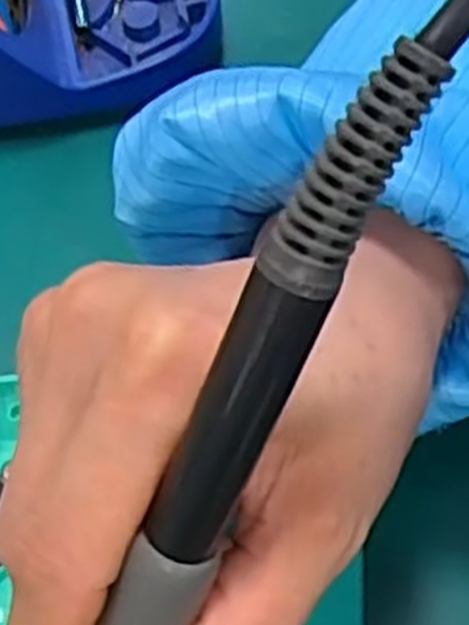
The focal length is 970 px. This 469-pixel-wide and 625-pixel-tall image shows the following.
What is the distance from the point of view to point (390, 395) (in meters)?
0.19

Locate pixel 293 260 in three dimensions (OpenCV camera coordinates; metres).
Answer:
(0.008, -0.007, 0.134)

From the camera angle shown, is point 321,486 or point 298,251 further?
point 321,486

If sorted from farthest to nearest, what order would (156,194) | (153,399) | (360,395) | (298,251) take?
(156,194) → (360,395) → (153,399) → (298,251)

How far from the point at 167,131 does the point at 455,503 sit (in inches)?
5.59

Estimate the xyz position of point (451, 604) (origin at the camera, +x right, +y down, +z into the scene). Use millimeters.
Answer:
(63, 85, 279)

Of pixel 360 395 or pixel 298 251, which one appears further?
pixel 360 395

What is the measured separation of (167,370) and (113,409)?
0.01 m

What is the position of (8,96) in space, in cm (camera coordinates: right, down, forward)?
(-8.1, -7.7, 35.3)

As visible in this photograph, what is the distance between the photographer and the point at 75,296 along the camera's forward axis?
0.17m

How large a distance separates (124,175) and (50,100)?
0.421 feet

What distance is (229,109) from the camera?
0.717ft

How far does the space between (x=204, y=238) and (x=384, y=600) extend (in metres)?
0.12

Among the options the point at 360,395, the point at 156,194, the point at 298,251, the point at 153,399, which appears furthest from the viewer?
the point at 156,194

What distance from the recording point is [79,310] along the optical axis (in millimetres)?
173

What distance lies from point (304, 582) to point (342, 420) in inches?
1.21

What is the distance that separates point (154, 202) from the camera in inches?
9.40

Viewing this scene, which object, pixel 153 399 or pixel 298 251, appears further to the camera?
pixel 153 399

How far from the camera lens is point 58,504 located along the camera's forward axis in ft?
0.52

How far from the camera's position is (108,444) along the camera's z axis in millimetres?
159

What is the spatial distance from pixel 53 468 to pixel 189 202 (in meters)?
0.09

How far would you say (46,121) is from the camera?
0.36 metres

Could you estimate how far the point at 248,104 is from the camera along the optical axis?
0.21 metres
